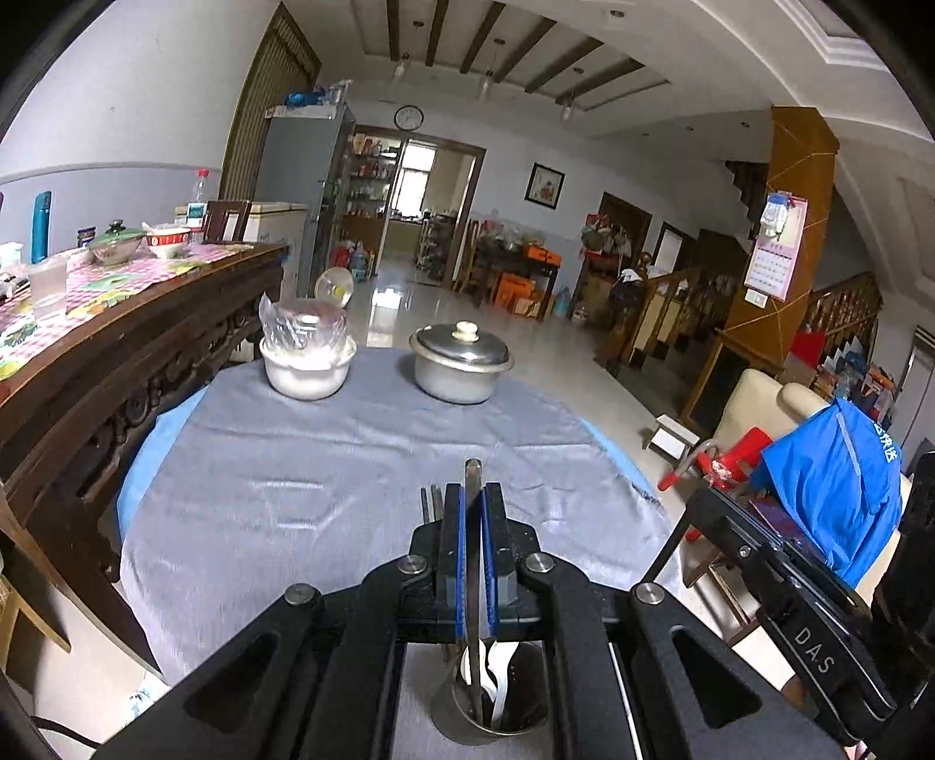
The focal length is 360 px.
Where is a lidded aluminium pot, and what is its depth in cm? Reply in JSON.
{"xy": [458, 365], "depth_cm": 65.6}
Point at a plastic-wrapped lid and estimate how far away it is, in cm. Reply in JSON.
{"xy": [306, 327], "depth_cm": 53.0}
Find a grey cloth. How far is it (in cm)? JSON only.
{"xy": [291, 467], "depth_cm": 44.3}
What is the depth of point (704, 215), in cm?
442.0
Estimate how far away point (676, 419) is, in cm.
228.6
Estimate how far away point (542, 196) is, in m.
4.266
